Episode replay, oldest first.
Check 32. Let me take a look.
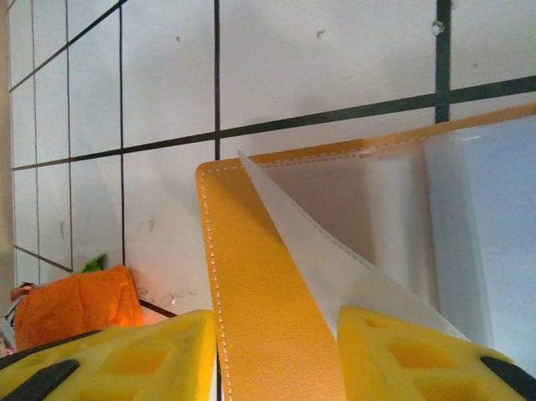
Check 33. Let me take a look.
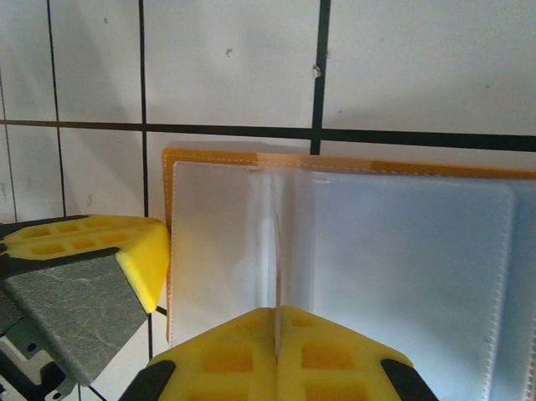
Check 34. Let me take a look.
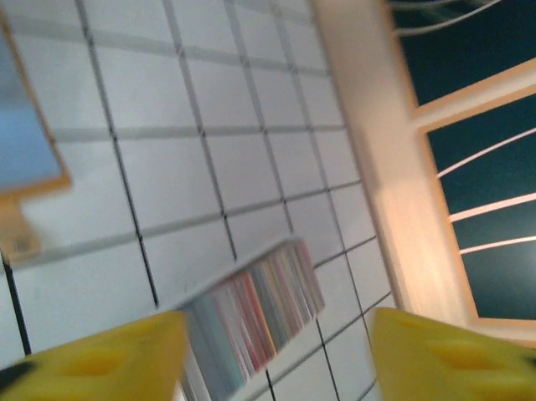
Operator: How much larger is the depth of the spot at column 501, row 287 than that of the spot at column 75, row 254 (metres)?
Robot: 0.221m
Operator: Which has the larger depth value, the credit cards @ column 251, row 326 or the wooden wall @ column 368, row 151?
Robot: The wooden wall
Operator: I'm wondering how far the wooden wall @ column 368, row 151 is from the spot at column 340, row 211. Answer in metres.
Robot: 0.148m
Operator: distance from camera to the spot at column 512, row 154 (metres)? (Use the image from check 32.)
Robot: 0.085m
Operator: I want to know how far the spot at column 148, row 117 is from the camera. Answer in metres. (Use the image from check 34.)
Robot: 0.341m
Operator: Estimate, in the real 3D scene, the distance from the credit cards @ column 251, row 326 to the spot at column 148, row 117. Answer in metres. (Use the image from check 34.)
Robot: 0.232m
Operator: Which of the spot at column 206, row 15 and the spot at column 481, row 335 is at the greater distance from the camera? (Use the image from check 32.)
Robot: The spot at column 206, row 15
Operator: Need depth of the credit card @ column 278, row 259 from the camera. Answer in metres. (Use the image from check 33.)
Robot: 0.124m
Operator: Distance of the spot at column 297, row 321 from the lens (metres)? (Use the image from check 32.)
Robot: 0.107m
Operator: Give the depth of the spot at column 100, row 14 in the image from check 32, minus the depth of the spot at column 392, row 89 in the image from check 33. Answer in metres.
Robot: 0.143m
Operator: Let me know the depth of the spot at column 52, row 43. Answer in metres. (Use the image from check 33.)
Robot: 0.218m
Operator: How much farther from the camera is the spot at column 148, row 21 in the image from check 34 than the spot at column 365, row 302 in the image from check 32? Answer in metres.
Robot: 0.272m
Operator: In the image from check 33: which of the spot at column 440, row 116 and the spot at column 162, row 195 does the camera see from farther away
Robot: The spot at column 162, row 195
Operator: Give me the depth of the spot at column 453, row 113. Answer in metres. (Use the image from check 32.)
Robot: 0.094m
